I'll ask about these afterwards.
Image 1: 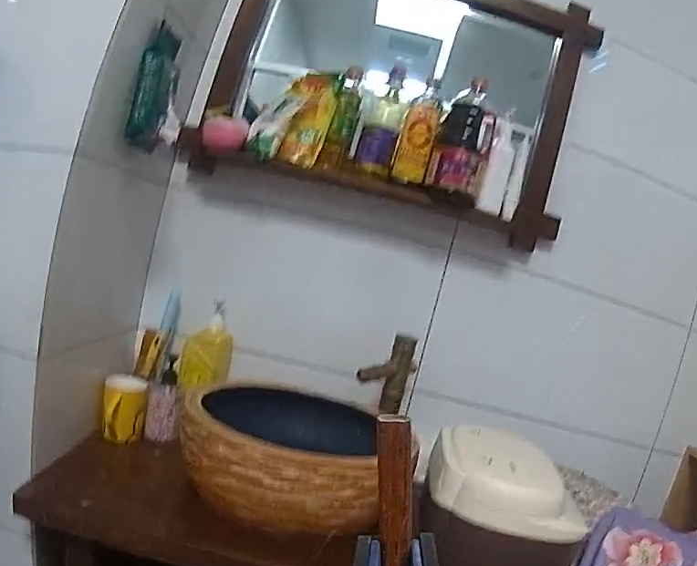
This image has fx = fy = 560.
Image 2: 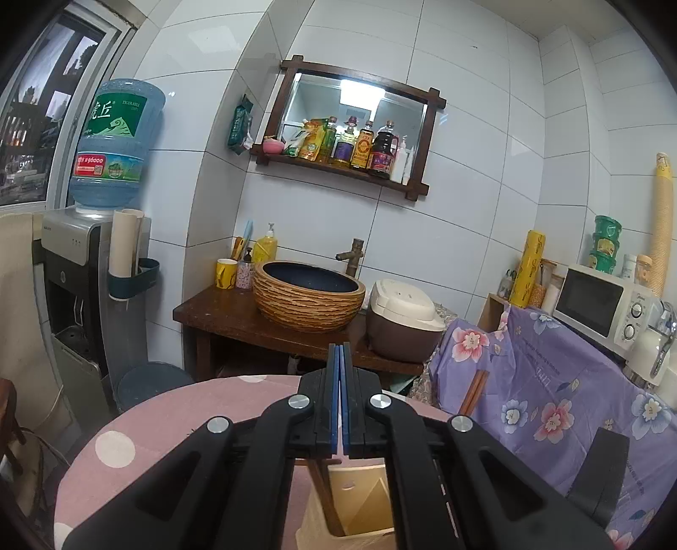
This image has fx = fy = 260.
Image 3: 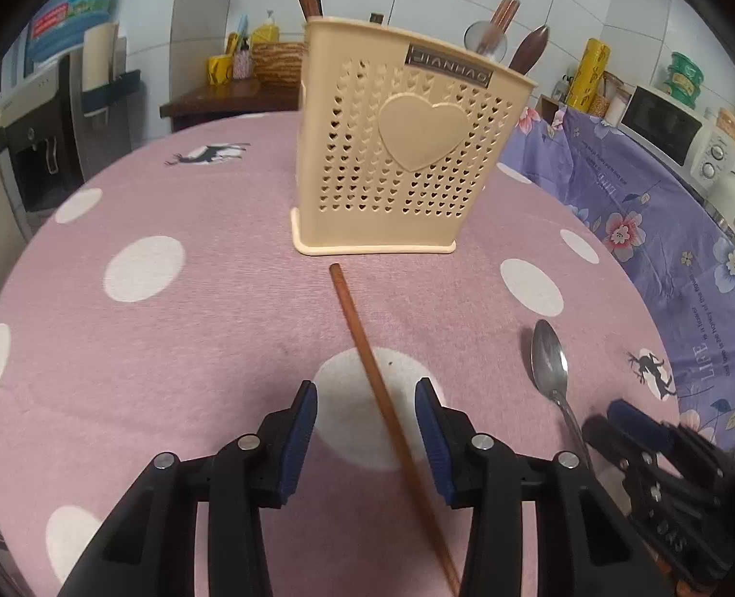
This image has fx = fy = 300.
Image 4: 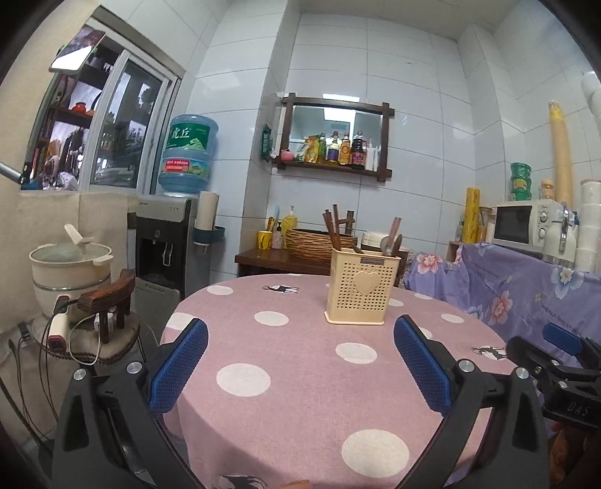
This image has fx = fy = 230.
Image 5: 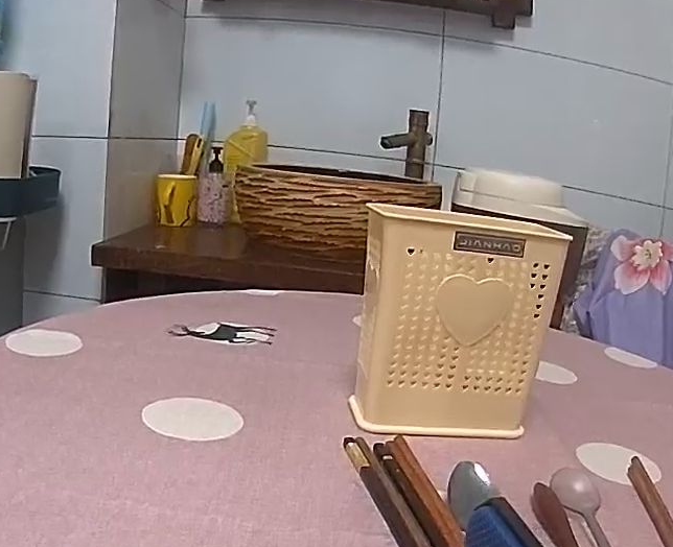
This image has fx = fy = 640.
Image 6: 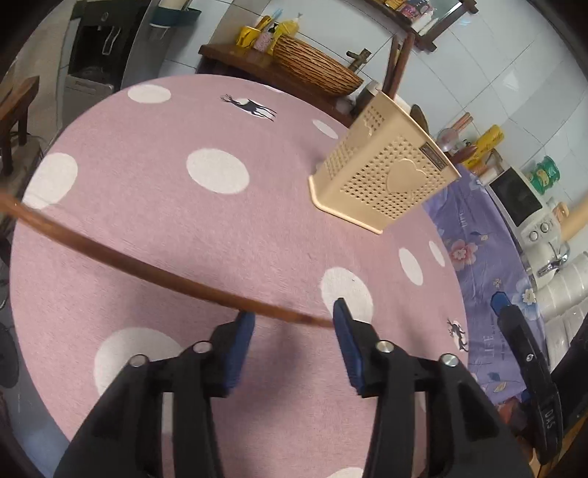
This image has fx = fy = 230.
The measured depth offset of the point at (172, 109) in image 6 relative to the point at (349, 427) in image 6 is 3 inches.
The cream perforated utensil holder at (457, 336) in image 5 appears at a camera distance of 17 inches.
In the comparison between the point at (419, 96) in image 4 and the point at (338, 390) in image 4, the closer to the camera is the point at (338, 390) in image 4.
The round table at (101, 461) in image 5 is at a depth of 14 inches.
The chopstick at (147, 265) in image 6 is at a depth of 5 inches.
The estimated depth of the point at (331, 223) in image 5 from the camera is 41 inches.
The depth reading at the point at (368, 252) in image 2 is 44 inches.
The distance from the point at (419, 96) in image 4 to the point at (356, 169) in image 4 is 33 inches.
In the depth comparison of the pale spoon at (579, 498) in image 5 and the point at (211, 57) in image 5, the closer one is the pale spoon at (579, 498) in image 5.
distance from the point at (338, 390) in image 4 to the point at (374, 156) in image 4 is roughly 54 inches
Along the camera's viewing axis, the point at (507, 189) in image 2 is 42 inches out.
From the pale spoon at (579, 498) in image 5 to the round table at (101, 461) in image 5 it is 12 inches.
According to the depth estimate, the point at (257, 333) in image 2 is 28 inches from the camera.
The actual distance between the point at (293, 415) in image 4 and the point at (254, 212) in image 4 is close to 46 inches.
